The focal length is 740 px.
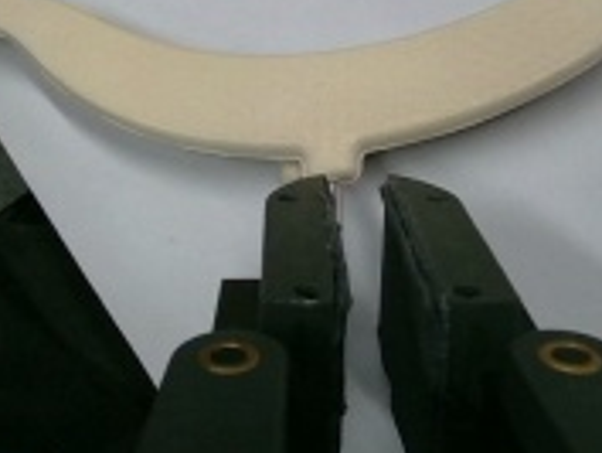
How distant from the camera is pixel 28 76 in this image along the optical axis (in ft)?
0.491

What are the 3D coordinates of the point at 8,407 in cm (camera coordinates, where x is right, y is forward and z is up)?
(-9.4, 23.8, -5.8)

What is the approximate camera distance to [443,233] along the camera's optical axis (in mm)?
83

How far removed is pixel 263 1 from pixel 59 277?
0.142 m

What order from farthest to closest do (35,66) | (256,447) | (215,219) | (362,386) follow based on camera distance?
(35,66), (215,219), (362,386), (256,447)

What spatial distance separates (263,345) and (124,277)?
6.2 centimetres

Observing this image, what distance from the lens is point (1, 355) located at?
0.812ft

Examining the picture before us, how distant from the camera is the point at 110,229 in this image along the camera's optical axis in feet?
0.421

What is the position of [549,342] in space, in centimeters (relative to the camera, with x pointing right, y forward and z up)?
(2.3, 6.8, -1.0)

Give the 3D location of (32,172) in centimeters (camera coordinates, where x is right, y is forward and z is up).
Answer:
(-5.1, 13.9, 1.0)

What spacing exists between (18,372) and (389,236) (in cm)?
18.8

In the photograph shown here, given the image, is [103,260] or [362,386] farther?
[103,260]

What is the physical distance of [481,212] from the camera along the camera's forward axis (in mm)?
111

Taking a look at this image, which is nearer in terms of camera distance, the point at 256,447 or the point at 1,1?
the point at 256,447

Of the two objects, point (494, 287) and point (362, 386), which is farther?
point (362, 386)

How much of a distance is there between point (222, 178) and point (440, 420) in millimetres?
60

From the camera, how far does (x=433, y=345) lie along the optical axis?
0.243ft

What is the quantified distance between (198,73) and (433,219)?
0.160ft

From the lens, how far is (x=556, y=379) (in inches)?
2.48

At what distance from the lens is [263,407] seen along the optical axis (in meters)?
0.060

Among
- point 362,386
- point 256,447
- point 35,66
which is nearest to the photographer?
point 256,447

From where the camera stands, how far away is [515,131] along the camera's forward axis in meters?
0.103
